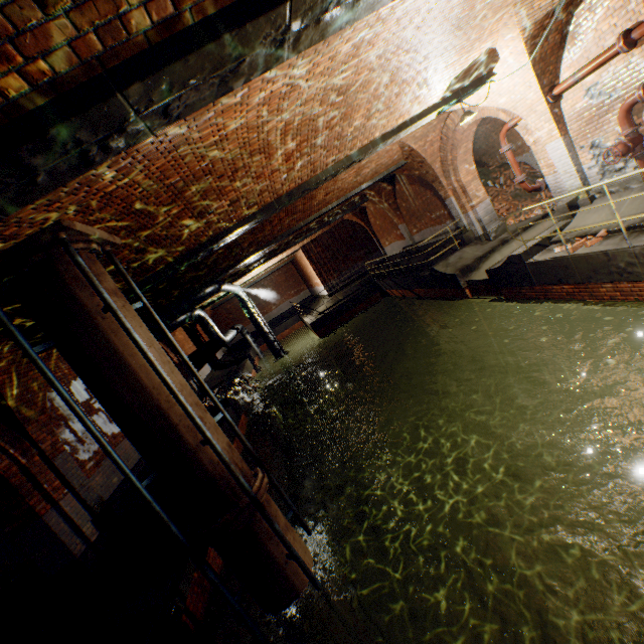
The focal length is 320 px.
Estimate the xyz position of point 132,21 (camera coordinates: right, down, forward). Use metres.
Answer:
(-1.08, -1.72, 1.84)

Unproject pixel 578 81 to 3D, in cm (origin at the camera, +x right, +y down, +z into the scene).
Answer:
(562, -529, 707)

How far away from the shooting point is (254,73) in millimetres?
2561

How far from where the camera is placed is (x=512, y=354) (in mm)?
11852

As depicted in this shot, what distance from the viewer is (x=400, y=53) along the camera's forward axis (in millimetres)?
4871

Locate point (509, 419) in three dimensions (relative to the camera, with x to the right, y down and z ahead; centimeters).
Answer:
(634, 328, 1088)

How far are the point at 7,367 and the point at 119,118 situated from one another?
6.52 m

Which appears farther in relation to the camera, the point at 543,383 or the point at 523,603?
the point at 543,383

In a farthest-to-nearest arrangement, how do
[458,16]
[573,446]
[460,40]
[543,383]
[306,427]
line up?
[306,427]
[543,383]
[573,446]
[460,40]
[458,16]

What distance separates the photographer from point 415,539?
9.16 meters

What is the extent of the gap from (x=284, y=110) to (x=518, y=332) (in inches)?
396

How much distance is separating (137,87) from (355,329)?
62.3ft

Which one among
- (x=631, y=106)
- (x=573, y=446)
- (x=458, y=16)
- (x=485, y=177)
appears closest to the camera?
(x=458, y=16)

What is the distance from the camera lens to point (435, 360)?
669 inches

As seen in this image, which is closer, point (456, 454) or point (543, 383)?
point (543, 383)

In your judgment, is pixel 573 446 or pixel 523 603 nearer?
pixel 523 603

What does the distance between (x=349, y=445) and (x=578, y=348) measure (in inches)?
444

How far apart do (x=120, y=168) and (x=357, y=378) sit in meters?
18.4

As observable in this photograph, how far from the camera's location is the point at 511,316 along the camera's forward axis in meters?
10.6

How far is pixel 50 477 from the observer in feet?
21.9

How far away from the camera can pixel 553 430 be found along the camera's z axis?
9414 millimetres

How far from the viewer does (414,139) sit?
11.0 m

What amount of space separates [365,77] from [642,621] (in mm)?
10195
